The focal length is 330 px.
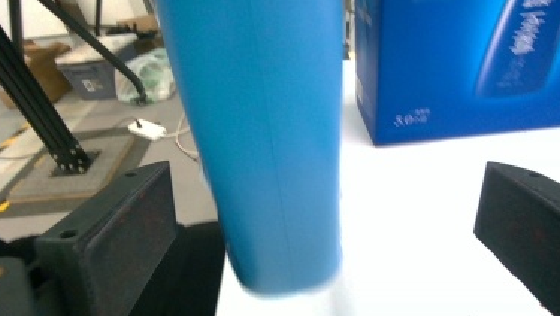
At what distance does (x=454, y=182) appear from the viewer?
11.29 inches

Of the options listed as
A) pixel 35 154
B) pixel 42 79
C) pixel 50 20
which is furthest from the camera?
pixel 50 20

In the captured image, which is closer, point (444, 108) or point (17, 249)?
point (444, 108)

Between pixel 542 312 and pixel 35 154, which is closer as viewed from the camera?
pixel 542 312

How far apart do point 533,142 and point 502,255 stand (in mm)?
307

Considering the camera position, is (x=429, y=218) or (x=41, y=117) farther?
(x=41, y=117)

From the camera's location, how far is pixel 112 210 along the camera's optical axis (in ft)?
0.228

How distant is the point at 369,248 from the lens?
0.813ft

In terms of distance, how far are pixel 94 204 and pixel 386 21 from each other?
258mm

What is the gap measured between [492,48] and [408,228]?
174mm

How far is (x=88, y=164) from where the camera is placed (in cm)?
165.5

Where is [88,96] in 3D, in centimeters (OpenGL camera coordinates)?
(-138.3, 45.0, -239.7)

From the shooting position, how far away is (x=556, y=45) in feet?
0.883

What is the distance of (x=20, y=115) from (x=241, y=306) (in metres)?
2.733

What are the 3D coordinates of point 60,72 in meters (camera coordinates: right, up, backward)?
(-1.653, 0.648, -2.498)

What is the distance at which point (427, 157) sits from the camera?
31.8cm

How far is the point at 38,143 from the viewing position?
1.912m

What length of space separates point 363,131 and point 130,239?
1.065 ft

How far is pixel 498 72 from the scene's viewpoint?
0.285m

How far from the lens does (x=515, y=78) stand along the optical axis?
0.289 m

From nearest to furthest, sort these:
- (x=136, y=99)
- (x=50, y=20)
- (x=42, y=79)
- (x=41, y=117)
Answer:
1. (x=41, y=117)
2. (x=136, y=99)
3. (x=42, y=79)
4. (x=50, y=20)

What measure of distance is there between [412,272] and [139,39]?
306.7 cm

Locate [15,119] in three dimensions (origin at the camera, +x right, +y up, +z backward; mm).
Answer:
(-1767, 256, -2235)
